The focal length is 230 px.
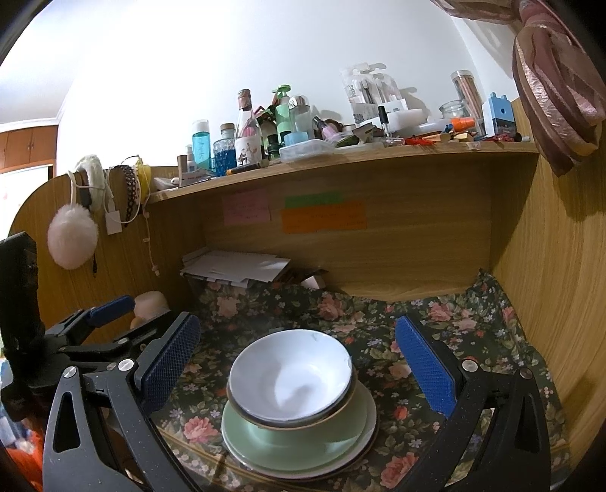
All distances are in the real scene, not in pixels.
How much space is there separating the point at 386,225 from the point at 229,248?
43.3 cm

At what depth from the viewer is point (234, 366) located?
26.2cm

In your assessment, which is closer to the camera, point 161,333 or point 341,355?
point 161,333

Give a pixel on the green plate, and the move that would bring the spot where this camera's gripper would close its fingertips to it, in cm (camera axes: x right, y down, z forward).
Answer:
(299, 439), offset (0.2, 18.3, 8.0)

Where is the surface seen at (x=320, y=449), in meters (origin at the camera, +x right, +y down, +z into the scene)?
(0.027, 0.222, 0.192)

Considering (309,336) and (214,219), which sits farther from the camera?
(214,219)

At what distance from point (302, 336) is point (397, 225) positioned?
1.106 feet

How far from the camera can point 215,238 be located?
67.1 cm

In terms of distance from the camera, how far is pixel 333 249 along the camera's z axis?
0.561 metres

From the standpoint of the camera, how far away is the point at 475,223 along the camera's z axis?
16.57 inches

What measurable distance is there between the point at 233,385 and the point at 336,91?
0.611m

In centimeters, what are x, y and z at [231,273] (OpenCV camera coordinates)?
(-14.0, 4.7, 49.2)

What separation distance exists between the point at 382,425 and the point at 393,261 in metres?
0.376

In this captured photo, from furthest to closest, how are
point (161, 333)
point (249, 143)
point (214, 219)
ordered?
point (214, 219)
point (249, 143)
point (161, 333)

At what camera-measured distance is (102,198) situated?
1.099 feet

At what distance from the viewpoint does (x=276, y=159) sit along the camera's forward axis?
0.347m

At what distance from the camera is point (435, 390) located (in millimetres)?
65

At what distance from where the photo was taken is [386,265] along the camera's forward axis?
52.6 centimetres
